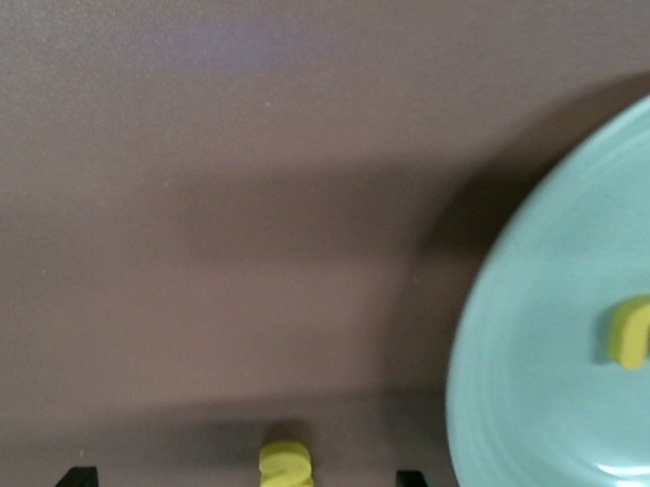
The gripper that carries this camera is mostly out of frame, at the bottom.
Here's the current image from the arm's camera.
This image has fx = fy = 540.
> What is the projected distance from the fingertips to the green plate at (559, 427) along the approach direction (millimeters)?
29 mm.
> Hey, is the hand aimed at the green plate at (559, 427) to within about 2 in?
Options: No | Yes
No
